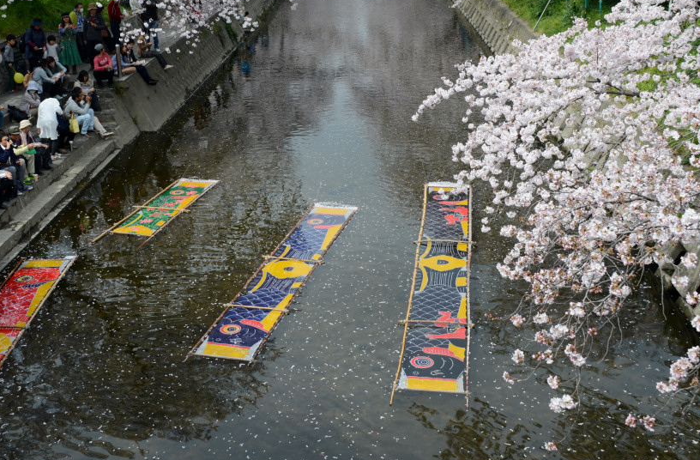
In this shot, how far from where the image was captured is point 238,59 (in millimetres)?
30064

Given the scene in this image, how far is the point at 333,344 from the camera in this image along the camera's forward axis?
1049 centimetres

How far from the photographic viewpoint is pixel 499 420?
9.02 m

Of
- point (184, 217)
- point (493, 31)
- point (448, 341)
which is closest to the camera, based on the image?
point (448, 341)

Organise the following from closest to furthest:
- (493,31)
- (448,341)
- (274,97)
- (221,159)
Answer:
1. (448,341)
2. (221,159)
3. (274,97)
4. (493,31)

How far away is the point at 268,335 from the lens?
1069 cm

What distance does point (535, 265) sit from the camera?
1287cm

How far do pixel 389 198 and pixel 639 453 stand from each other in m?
8.22

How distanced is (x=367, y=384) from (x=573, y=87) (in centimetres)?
493

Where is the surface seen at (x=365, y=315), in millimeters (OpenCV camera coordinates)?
(247, 1349, 11231)

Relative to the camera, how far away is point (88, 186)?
16430mm

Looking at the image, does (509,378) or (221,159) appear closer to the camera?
(509,378)

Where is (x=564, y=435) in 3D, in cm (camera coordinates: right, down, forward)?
(260, 249, 877)

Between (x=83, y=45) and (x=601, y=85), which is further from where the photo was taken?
(x=83, y=45)

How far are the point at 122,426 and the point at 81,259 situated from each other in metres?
5.01

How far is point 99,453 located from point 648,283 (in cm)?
904

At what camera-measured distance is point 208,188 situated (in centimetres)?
1622

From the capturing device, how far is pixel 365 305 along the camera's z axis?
1151 cm

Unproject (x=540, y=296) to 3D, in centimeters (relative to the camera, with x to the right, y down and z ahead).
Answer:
(243, 84, 906)

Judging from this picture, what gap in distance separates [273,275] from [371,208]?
348 cm

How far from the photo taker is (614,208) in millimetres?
8492

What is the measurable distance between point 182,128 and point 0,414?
13.2 metres

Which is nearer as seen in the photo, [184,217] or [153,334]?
[153,334]
